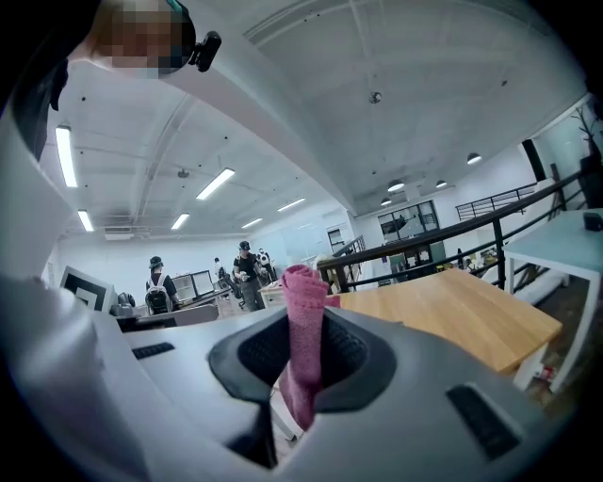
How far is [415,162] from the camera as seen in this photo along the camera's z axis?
4.20m

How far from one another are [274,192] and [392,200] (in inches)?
205.36

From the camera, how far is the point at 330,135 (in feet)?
9.25

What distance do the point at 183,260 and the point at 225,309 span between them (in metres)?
2.47

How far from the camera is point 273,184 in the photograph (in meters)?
4.76

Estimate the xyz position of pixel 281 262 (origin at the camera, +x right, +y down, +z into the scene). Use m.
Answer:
(-1.063, 1.116, 5.912)

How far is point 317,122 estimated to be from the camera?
2.44 meters

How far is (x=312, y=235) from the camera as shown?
5819mm

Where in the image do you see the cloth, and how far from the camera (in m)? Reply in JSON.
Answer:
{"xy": [304, 316], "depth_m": 0.084}

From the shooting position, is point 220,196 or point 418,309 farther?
point 220,196

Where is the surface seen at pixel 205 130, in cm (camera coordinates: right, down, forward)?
(-186.5, -196.8, 193.5)

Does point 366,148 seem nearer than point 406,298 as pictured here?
No

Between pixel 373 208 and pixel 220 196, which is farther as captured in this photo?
pixel 373 208

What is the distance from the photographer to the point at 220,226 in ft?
18.43

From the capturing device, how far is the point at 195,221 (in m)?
4.70

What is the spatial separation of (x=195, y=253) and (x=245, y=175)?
348.7cm

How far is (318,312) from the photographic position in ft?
0.28

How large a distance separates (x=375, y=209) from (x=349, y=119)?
4.53m
